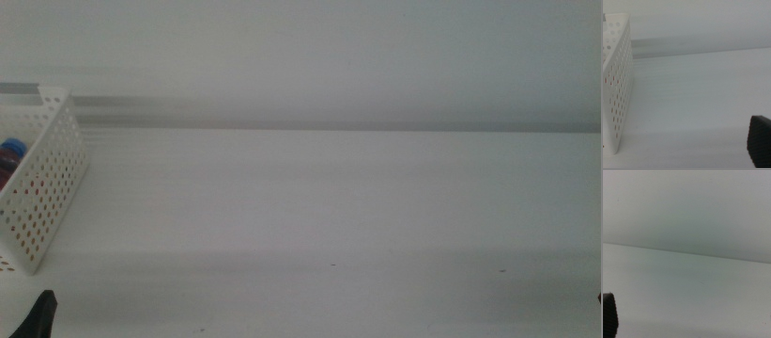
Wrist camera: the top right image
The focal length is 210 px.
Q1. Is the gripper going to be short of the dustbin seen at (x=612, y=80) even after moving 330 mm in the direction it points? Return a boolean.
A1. false

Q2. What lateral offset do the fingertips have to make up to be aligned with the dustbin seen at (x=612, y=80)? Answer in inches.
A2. 2.5 in left

